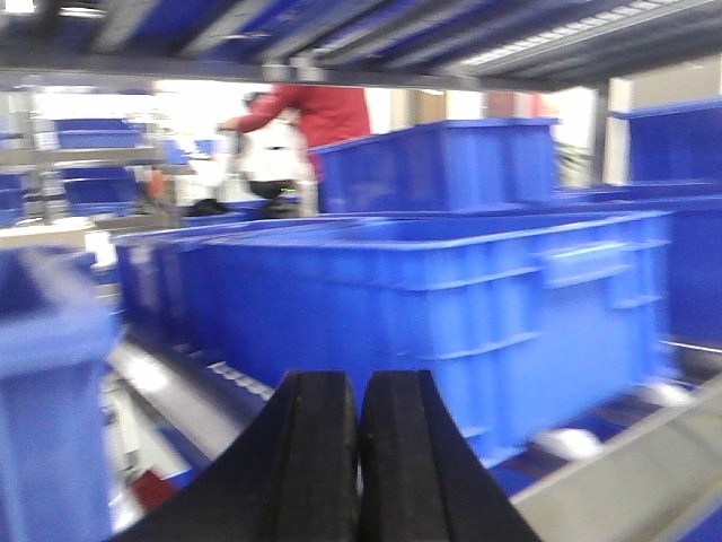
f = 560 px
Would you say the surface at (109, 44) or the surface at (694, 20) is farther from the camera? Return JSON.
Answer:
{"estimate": "surface at (694, 20)"}
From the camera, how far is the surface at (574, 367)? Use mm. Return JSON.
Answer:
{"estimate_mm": 465}
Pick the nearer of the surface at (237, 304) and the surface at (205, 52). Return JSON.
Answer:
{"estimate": "surface at (237, 304)"}
